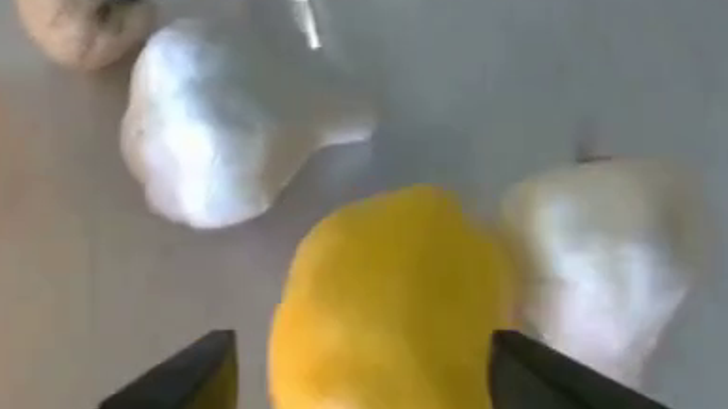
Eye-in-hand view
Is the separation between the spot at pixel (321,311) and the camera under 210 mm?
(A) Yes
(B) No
A
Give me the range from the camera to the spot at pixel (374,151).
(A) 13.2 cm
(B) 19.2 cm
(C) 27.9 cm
B
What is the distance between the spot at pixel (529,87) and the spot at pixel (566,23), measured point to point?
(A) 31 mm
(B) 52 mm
A
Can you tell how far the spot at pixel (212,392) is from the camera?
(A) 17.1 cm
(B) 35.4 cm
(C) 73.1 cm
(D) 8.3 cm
D
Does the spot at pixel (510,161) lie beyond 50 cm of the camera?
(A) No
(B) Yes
A
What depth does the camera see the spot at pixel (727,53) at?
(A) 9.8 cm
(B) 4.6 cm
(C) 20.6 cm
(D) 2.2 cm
C
